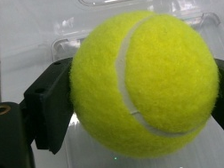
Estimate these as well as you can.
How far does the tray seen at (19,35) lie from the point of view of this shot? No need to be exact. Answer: The camera sees the tray seen at (19,35) at a depth of 18 cm.
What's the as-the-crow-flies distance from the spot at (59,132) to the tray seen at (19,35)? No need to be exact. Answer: As the crow flies, the spot at (59,132) to the tray seen at (19,35) is 12 cm.
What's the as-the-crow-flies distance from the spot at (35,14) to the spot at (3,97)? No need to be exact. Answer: The distance of the spot at (35,14) from the spot at (3,97) is about 8 cm.
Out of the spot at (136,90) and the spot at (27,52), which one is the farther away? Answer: Depth comparison of the spot at (136,90) and the spot at (27,52): the farther is the spot at (27,52).
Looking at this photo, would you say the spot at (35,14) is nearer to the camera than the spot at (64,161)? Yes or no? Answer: No
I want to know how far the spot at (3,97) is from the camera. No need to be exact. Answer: The photo places the spot at (3,97) at a depth of 16 cm.
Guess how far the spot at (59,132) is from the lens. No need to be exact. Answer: Looking through the camera, the spot at (59,132) is about 9 cm away.
